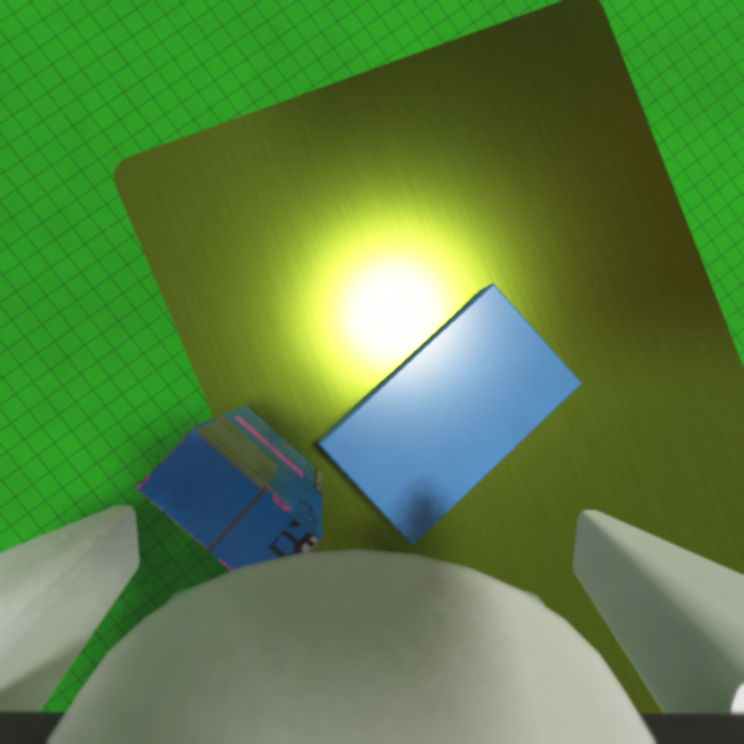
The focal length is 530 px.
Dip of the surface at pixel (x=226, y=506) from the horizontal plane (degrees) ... 0
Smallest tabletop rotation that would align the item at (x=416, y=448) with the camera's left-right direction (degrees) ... 42
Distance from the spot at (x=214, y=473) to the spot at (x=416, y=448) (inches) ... 4
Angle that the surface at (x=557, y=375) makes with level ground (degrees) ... 0
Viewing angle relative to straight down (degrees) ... 5
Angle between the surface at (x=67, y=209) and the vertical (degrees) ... 90
